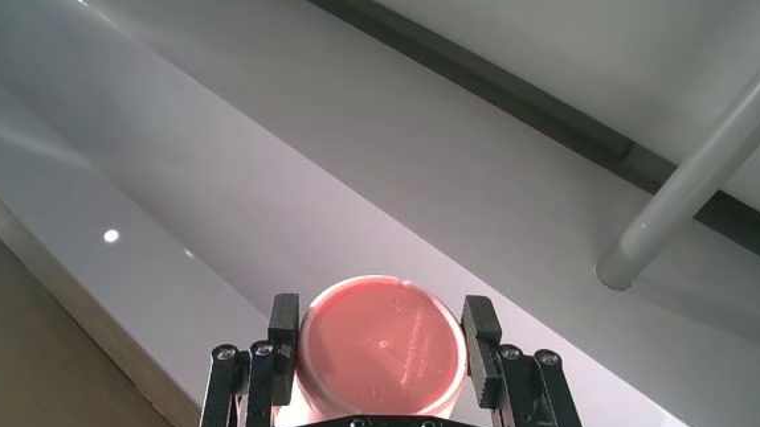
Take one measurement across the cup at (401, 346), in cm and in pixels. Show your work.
Real size ≈ 5.2 cm
Edges: (295, 353), (463, 342)
Apparent size = √((463 − 295)² + (353 − 342)²) = 168 px
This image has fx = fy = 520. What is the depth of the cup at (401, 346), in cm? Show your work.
Distance from the camera = focal length × real size ÷ apparent size = 520 × 5.2 ÷ 168 = 16.1 cm
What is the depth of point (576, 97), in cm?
82.0
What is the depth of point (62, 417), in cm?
102.7
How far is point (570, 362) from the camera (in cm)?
63.4
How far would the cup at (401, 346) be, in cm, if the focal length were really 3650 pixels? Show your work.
Distance from the camera = focal length × real size ÷ apparent size = 3650 × 5.2 ÷ 168 = 113.0 cm
